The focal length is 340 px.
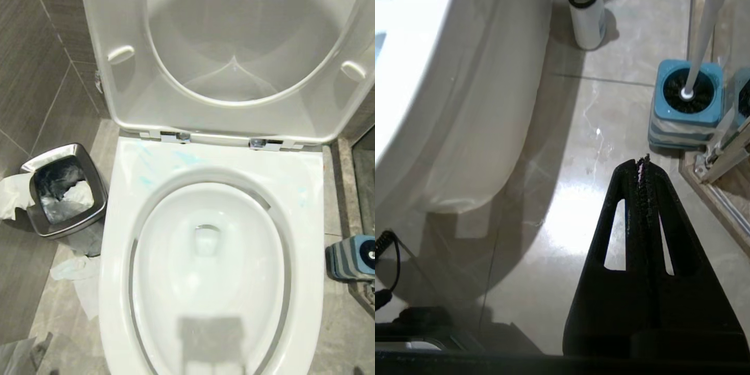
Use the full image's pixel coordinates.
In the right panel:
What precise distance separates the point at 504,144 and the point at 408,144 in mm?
327

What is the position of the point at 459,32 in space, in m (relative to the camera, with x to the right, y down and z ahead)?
(-0.096, -0.145, 0.325)

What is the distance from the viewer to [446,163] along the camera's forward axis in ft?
1.48

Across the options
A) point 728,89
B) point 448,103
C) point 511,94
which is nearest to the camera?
point 448,103

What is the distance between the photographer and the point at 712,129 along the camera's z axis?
494mm

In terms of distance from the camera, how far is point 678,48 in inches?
27.02

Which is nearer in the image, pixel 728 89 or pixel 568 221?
pixel 728 89

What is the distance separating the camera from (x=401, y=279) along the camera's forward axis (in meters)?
0.72

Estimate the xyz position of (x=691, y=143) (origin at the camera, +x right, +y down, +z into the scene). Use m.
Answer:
(0.226, -0.078, 0.561)

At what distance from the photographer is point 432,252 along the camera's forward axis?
0.71m

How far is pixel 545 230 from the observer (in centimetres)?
67.0

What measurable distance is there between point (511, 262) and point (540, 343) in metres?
0.16

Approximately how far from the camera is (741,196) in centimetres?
56.7

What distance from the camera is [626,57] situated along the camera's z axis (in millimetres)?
704

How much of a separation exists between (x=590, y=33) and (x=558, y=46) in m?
0.09

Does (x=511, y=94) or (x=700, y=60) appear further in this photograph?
(x=511, y=94)

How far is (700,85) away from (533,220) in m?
0.40
